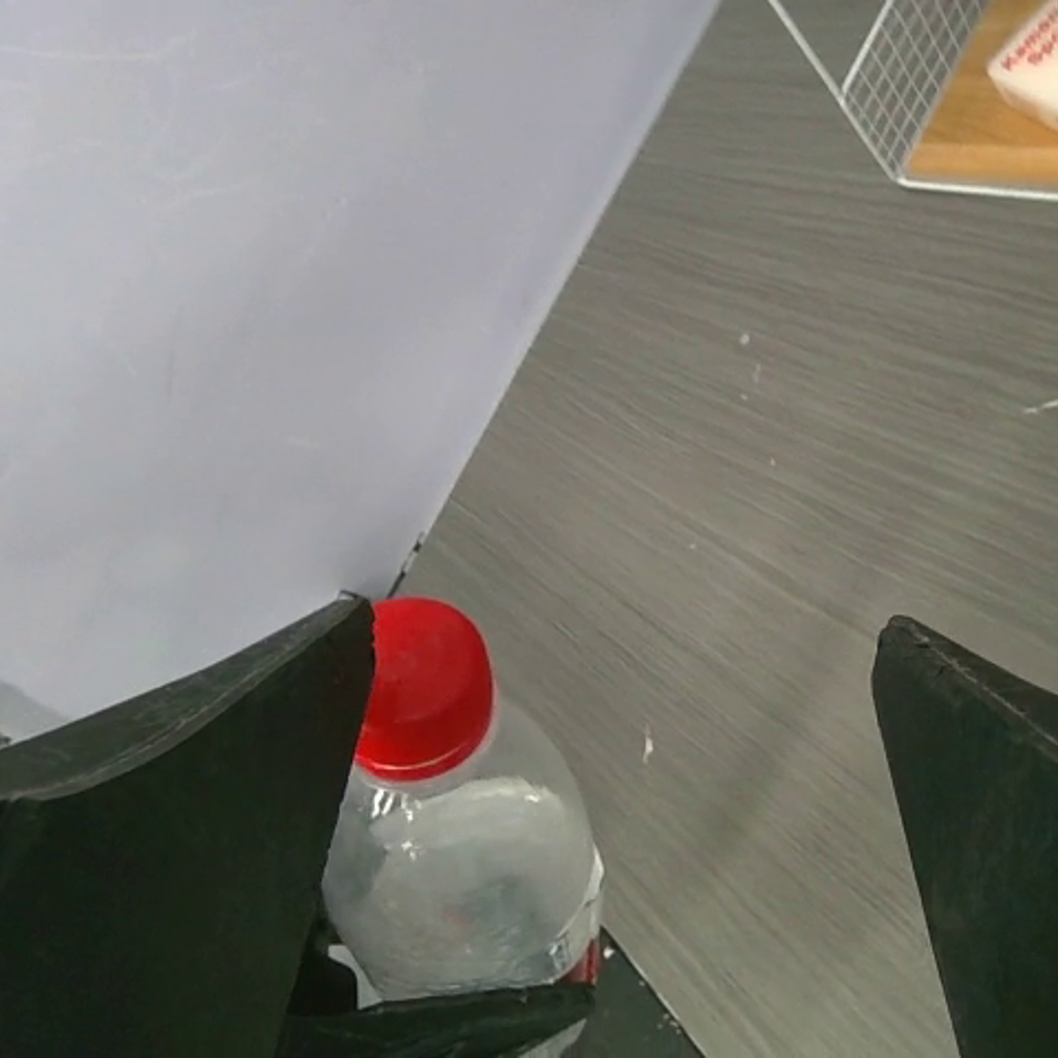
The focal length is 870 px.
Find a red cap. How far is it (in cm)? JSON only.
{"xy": [422, 684], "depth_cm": 15.2}
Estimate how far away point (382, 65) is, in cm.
63.4
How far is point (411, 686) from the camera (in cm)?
15.1
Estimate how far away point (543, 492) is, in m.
0.659
